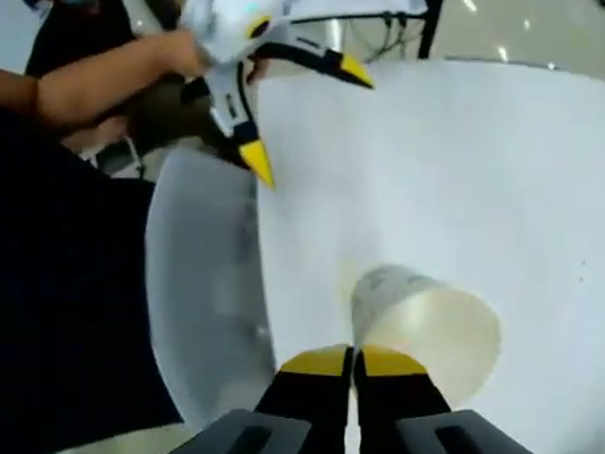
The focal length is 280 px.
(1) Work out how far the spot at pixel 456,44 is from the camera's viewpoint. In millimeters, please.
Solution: about 1425 millimeters
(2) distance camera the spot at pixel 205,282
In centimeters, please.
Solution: about 42.1 centimeters
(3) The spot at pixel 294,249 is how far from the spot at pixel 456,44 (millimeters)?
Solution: about 1929 millimeters
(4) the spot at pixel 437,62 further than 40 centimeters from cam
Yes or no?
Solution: yes
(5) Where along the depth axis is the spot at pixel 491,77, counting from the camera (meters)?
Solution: about 0.442 meters
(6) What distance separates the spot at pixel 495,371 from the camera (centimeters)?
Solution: about 34.8 centimeters
